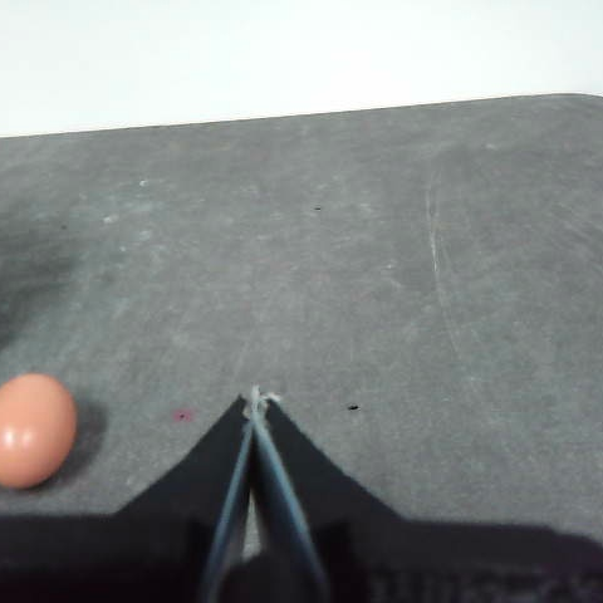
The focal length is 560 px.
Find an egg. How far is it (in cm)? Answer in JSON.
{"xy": [28, 420], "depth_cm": 25.5}
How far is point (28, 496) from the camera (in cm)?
26.3
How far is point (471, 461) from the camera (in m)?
0.26
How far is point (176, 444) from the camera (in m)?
0.28
